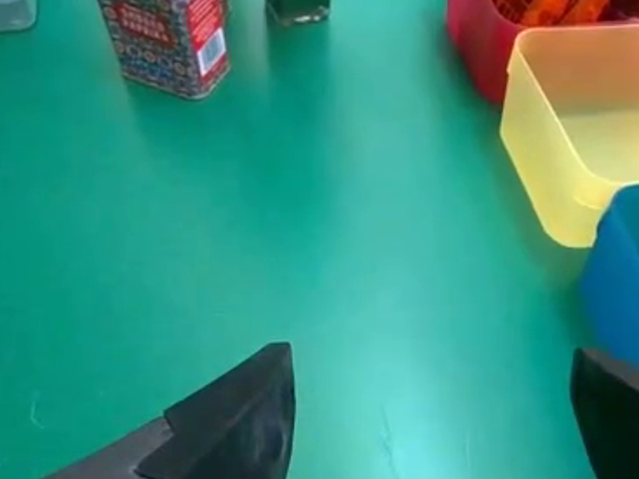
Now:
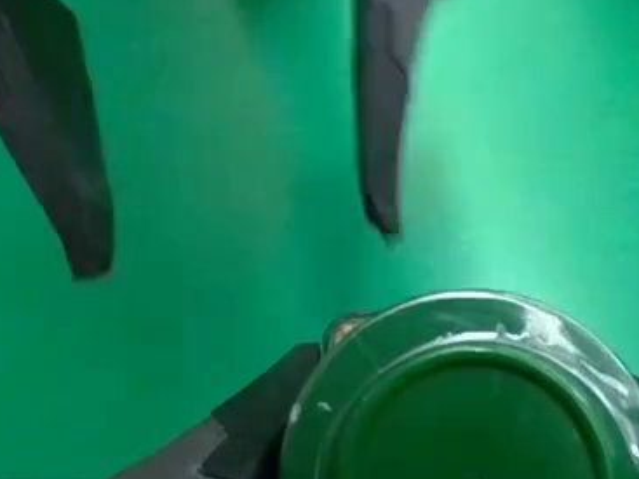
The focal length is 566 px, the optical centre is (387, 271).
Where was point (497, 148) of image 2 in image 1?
[350, 249]
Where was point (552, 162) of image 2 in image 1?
[392, 260]
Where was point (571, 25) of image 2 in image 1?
[409, 155]
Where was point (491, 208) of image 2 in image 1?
[344, 295]
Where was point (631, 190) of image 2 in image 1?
[451, 282]
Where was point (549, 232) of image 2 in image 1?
[389, 314]
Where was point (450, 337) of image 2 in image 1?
moved
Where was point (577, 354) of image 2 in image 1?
moved
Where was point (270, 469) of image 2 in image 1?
on the gripper
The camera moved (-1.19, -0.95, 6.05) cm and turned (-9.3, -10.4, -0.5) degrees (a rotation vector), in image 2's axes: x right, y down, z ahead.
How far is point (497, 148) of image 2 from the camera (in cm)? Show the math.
Match in image 1: (350, 249)
Lens distortion: small
Without the rotation = (350, 249) rotated by (9.3, 10.4, 0.5) degrees = (454, 155)
Parallax in x = 454 - 497 = -43 px
Pixels from centre = 454 - 387 = 67 px
Depth = (focal length × move right - pixels from centre × move ahead) / parallax = (566 × (-1.19) - 67 × 6.05) / (-43) = (-673.54 - 405.35) / (-43) = -1078.89 / (-43) = 25.1 cm
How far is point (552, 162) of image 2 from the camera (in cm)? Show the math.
Match in image 1: (392, 260)
Lens distortion: small
Without the rotation = (392, 260) rotated by (9.3, 10.4, 0.5) degrees = (498, 166)
Parallax in x = 498 - 552 = -54 px
Pixels from centre = 498 - 387 = 111 px
Depth = (focal length × move right - pixels from centre × move ahead) / parallax = (566 × (-1.19) - 111 × 6.05) / (-54) = (-673.54 - 671.55) / (-54) = -1345.09 / (-54) = 24.9 cm
